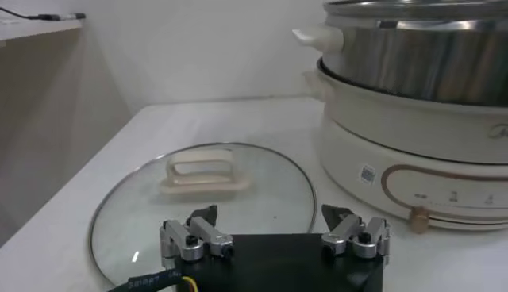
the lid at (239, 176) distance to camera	33.7 cm
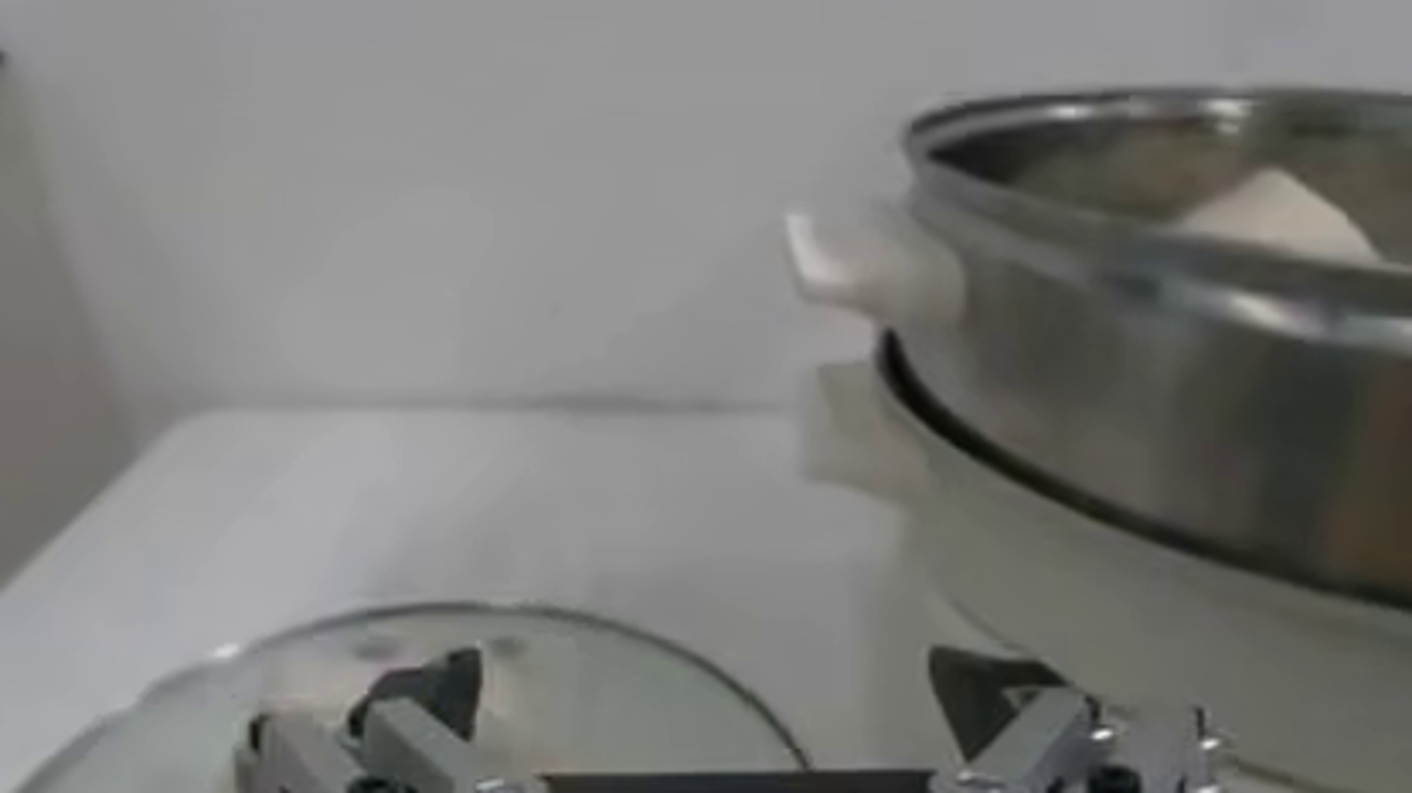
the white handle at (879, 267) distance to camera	31.2 cm
